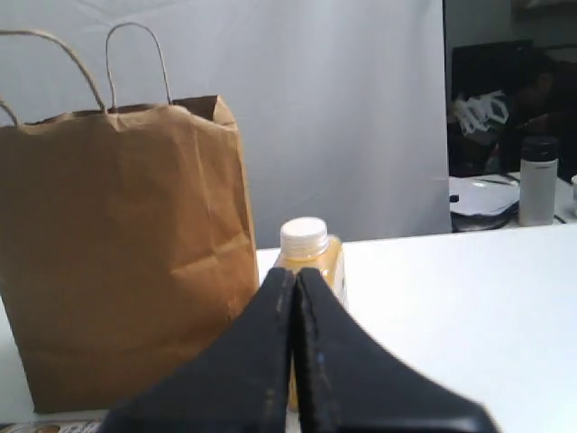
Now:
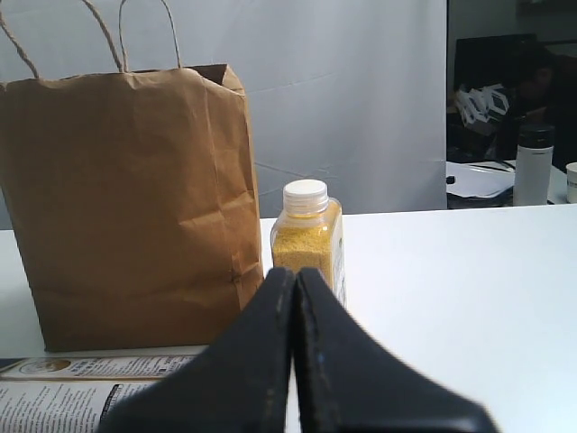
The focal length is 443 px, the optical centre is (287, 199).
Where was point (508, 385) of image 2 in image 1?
out of view
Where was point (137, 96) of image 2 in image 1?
[122, 139]
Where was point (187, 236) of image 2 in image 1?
[180, 284]
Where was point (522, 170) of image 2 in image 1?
[527, 185]
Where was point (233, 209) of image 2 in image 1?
[228, 252]
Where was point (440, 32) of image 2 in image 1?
[437, 50]
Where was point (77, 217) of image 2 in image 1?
[61, 269]
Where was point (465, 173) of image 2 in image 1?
[468, 190]
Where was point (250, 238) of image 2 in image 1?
[247, 281]
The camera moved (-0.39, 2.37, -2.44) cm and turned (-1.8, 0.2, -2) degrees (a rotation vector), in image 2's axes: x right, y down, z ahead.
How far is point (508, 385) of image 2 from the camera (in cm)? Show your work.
In image 1: out of view, so can't triangulate
Depth ≈ 37.7 cm
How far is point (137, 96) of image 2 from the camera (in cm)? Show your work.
In image 1: (122, 139)
Lens distortion: small
Without the rotation = (122, 139) rotated by (1.8, -0.2, 2) degrees = (122, 119)
Parallax in y = 119 − 96 = 23 px
Pixels from centre = 119 − 199 = -80 px
Depth = (focal length × move down − pixels from centre × move ahead) ÷ parallax = (443 × 2.37 − (-80) × (-2.44)) ÷ 23 = (1049.91 − 195.2) ÷ 23 = 854.71 ÷ 23 = 37.2 cm
